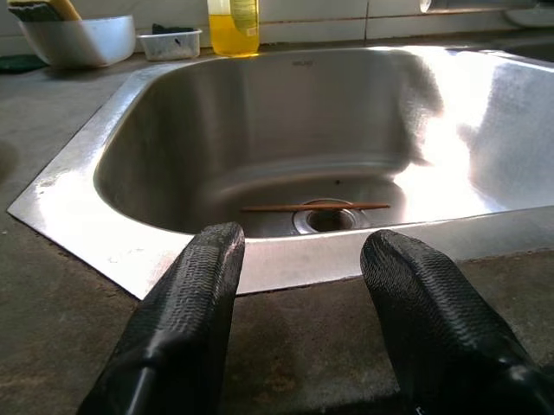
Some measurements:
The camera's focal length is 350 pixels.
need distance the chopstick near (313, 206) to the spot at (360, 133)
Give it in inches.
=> Straight line: 6.1 inches.
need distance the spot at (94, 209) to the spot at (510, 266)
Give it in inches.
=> Straight line: 6.2 inches.
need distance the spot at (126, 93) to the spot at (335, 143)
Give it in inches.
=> Straight line: 13.7 inches.
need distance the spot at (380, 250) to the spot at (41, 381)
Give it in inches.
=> Straight line: 3.5 inches.
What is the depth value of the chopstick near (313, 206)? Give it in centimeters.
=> It's roughly 52.7 centimeters from the lens.
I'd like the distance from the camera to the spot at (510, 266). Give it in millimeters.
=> About 111 millimeters from the camera.
